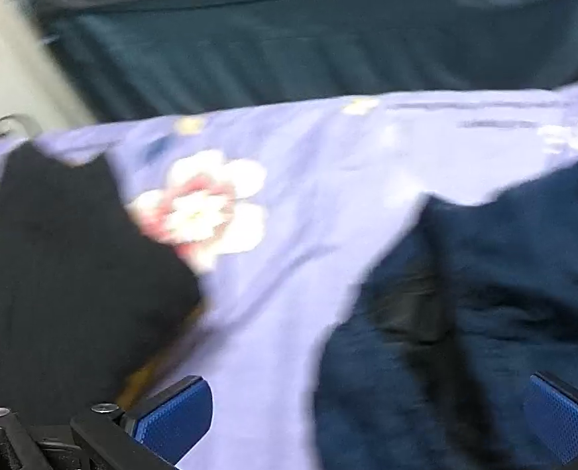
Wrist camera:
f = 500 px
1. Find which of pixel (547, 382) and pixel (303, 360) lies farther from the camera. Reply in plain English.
Comparing pixel (303, 360) and pixel (547, 382), the more distant object is pixel (303, 360).
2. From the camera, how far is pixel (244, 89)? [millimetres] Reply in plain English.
Pixel (244, 89) sits 1139 mm from the camera.
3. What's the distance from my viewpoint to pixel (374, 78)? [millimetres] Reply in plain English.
From the lens, pixel (374, 78) is about 960 mm away.
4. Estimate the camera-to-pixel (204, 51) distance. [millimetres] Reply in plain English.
Pixel (204, 51) appears at a camera distance of 1079 mm.
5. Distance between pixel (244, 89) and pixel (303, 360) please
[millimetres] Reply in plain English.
Measured in 3D, the distance from pixel (244, 89) to pixel (303, 360) is 879 mm.
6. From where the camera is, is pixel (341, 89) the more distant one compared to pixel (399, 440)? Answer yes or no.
Yes.
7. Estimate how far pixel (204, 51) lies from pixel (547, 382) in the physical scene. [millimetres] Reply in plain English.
Taking depth into account, pixel (547, 382) and pixel (204, 51) are 1101 mm apart.
